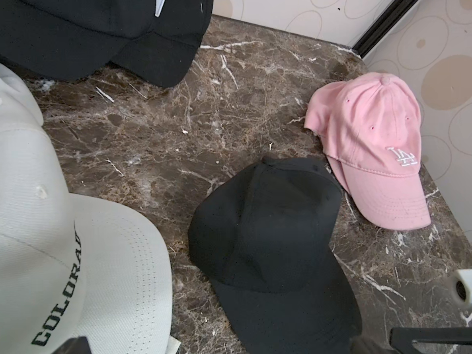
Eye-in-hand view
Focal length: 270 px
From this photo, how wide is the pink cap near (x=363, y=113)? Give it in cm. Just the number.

14.1

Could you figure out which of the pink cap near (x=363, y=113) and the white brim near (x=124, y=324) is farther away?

pink cap

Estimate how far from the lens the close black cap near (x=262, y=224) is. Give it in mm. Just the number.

246

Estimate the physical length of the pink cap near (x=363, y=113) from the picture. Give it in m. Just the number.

0.216

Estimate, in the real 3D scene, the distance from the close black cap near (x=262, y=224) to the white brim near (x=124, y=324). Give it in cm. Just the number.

14.3

